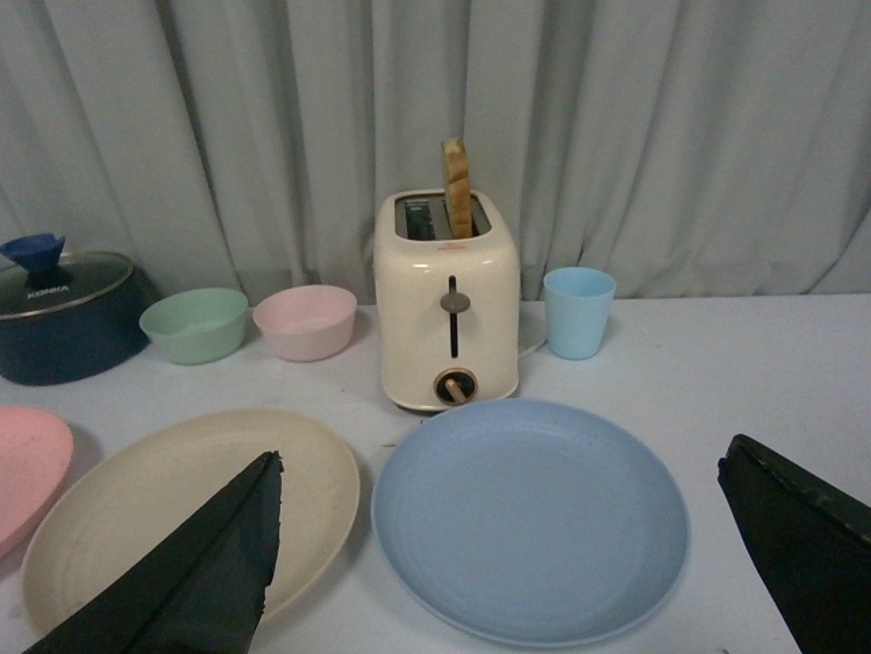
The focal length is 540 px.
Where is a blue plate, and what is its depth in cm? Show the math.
Pixel: (531, 533)
Edge pixels: (393, 453), (669, 592)
Apparent span = sqrt((669 - 393)^2 + (592 - 453)^2) = 309 px
Real span: about 21.8 cm
Distance from the camera = focal length * real span / apparent span = 540 * 21.8 / 309 = 38.1 cm
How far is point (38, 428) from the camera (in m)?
0.501
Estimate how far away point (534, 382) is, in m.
0.574
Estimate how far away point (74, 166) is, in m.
0.612
